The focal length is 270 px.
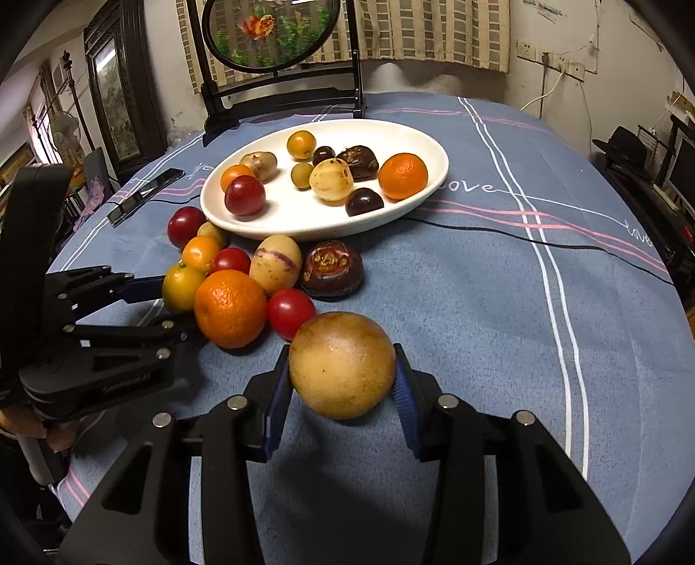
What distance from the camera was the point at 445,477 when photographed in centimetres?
4.7

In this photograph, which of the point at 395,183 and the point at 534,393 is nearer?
the point at 534,393

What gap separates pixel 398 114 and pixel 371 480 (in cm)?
50.9

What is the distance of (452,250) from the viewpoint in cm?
18.2

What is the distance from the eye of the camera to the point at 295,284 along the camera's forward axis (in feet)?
0.57

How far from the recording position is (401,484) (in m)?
0.10

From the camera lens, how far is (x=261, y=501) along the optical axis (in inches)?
3.65

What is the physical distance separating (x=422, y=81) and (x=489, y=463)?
1.20 meters

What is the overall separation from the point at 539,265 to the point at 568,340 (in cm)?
6.2

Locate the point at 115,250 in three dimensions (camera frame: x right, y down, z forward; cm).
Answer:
(-30.2, -4.5, 25.5)

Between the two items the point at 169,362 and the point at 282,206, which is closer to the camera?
the point at 169,362

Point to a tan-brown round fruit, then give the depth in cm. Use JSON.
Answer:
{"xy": [342, 364], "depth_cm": 9.2}

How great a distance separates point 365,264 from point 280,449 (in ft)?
0.42

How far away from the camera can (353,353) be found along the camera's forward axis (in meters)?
0.09

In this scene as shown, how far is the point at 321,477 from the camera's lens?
0.331 ft

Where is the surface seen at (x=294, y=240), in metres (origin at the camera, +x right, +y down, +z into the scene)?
(-0.034, -0.029, 0.179)

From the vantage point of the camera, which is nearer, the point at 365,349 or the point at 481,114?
the point at 365,349

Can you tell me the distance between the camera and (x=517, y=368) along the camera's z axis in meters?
0.12
